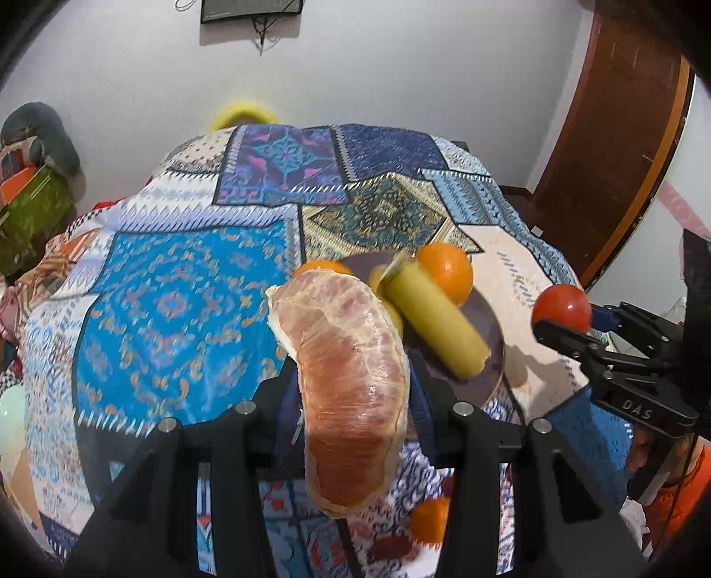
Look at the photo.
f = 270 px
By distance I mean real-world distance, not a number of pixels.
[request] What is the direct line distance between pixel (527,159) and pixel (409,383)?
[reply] 2251mm
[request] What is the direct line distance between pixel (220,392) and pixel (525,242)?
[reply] 457mm
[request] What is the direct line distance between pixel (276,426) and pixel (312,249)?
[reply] 255mm
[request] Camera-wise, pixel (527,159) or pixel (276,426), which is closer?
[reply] pixel (276,426)
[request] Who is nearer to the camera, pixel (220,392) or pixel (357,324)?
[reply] pixel (357,324)
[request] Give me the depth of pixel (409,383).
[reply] 101mm
